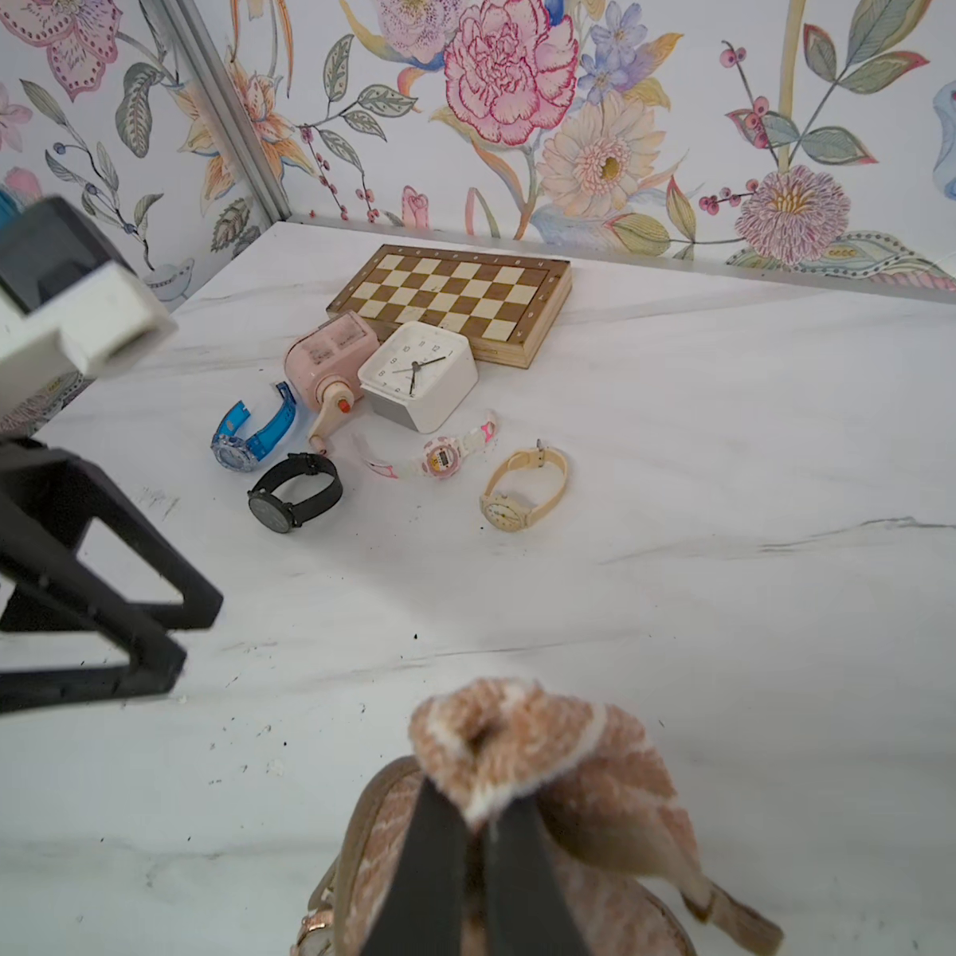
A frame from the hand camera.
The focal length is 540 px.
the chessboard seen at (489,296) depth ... 0.536 m
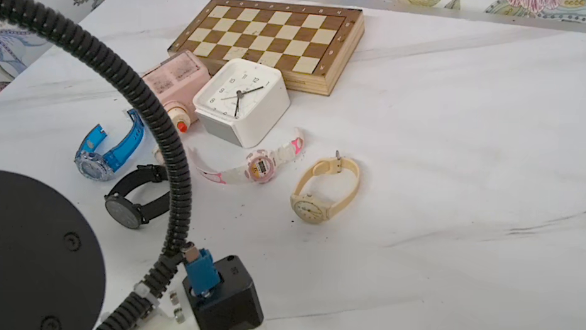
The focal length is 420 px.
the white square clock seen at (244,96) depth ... 0.479 m
